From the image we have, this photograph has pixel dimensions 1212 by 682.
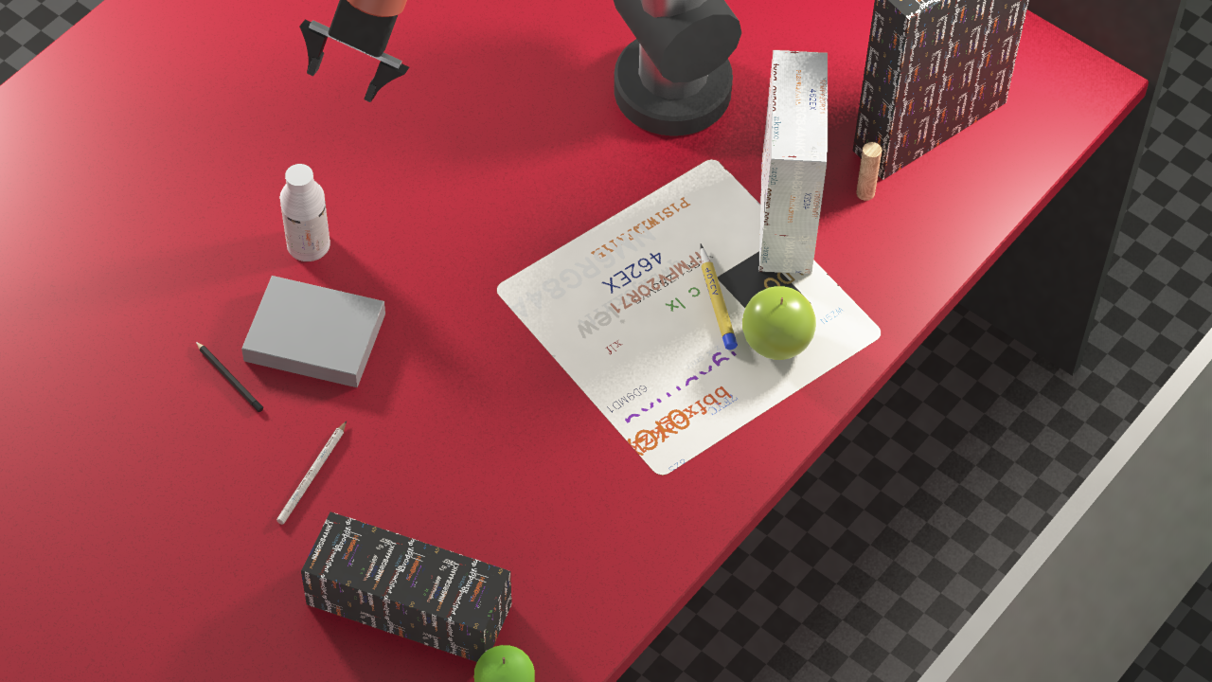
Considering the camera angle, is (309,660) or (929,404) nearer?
(309,660)

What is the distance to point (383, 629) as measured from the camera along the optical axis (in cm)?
273.4

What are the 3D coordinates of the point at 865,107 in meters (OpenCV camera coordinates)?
(0.293, -0.263, 3.012)

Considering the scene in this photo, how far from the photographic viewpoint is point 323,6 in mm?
3205

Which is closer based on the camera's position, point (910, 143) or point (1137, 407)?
point (910, 143)

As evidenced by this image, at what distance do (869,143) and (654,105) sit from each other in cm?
25.9

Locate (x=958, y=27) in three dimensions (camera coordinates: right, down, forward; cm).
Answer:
(38.6, -34.3, 292.2)

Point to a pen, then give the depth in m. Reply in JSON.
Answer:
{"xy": [311, 474], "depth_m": 2.830}

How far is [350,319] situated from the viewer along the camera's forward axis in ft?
9.58

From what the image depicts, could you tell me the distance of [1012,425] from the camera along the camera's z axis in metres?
3.63

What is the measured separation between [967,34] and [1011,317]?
80.8 centimetres

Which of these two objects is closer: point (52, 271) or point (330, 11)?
point (52, 271)

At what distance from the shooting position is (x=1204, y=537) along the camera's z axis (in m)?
3.33

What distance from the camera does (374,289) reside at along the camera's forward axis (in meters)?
2.98

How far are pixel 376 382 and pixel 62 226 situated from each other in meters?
0.42

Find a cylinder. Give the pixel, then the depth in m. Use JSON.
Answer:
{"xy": [868, 170], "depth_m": 3.007}

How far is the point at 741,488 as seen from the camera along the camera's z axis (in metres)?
2.84

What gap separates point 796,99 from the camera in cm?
287.0

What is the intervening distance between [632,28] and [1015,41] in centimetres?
43.6
